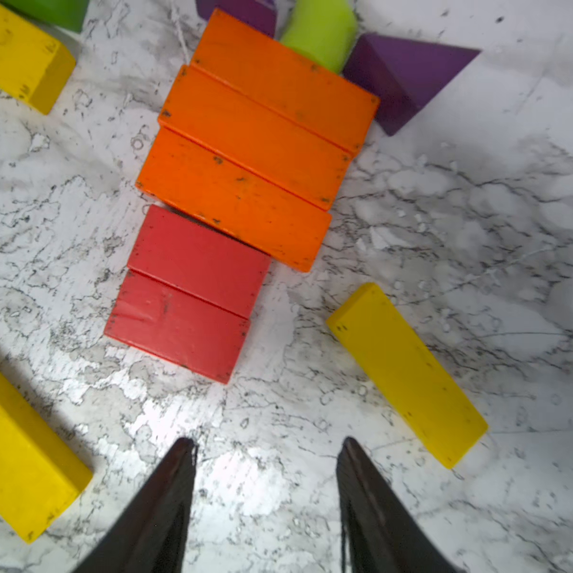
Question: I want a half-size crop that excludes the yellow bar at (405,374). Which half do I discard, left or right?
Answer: right

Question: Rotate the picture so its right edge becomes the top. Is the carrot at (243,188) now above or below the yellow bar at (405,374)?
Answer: below

